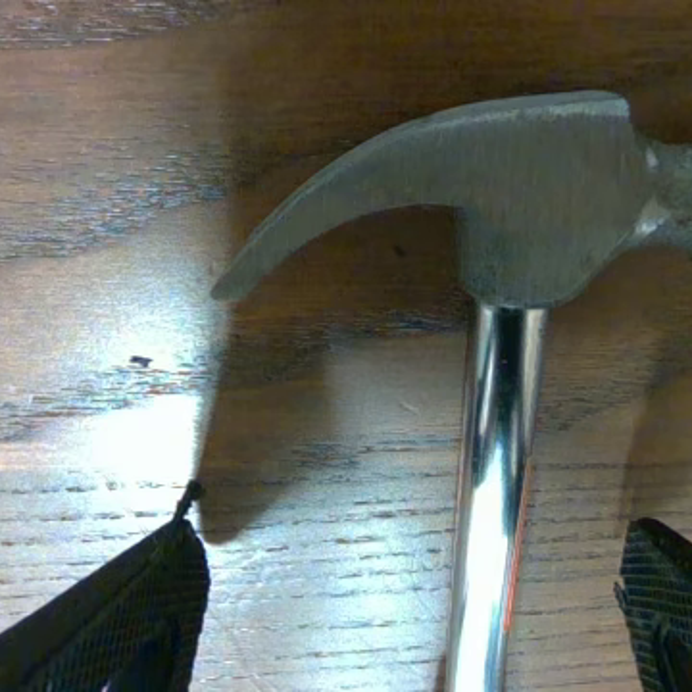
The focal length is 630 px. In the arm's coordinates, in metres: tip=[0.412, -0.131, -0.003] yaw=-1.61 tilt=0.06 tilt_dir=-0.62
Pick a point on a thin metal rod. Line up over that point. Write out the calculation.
Thin metal rod: at (506, 345)
Going straight down, the gripper lands at: (407, 538)
Error right in the picture ≈ 0.012 m
Error up in the picture ≈ 0.037 m
Picture right, in the arm's axes = (cos(yaw), sin(yaw)) = (cos(-1.61), sin(-1.61)) = (-0.039, -0.999)
Picture up, in the arm's axes = (-sin(yaw), cos(yaw)) = (0.999, -0.039)
Move = error right × picture right + error up × picture up = 0.012 × (-0.039, -0.999) + 0.037 × (0.999, -0.039) = (0.036, -0.013) m
Target = tip + move = (0.412, -0.131) + (0.036, -0.013) = (0.448, -0.144) m
Length of the move = √(0.036² + (-0.013)²) = 0.038 m
Lined up before moving (within 0.02 m)? 0.038 ≥ 0.02, so no
